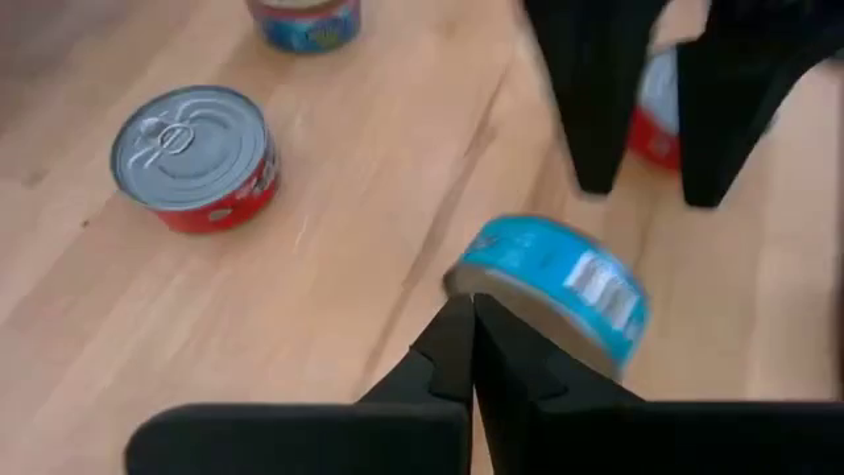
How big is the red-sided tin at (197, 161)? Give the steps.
Actual size ≈ 8.1 cm
Edge pixels: (124, 191), (268, 132)
Size in pixels = √((268 − 124)² + (191 − 132)²) = 156 px
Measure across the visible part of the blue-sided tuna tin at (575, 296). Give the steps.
Actual size ≈ 7.3 cm
Edge pixels: (472, 242), (643, 331)
Size in pixels = √((643 − 472)² + (331 − 242)²) = 193 px
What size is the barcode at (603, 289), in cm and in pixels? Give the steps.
Actual size ≈ 2.8 cm
Edge pixels: (575, 265), (631, 313)
Size in pixels = √((631 − 575)² + (313 − 265)²) = 74 px
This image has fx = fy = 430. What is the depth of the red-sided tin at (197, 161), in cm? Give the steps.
Distance = focal length × actual size / size in pixels = 430 × 8.1 / 156 = 22.3 cm
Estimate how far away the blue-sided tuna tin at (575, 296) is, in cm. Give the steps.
Distance = focal length × actual size / size in pixels = 430 × 7.3 / 193 = 16.3 cm
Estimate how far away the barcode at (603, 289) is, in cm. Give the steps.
Distance = focal length × actual size / size in pixels = 430 × 2.8 / 74 = 16.3 cm
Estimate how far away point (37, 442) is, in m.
0.200
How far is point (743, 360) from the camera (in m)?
0.226
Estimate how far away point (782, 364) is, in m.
0.226
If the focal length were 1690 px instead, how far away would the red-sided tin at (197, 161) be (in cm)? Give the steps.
Distance = focal length × actual size / size in pixels = 1690 × 8.1 / 156 = 87.8 cm
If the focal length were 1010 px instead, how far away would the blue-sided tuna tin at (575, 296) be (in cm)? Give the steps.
Distance = focal length × actual size / size in pixels = 1010 × 7.3 / 193 = 38.2 cm
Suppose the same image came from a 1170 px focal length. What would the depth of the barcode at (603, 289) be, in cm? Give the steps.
Distance = focal length × actual size / size in pixels = 1170 × 2.8 / 74 = 44.3 cm
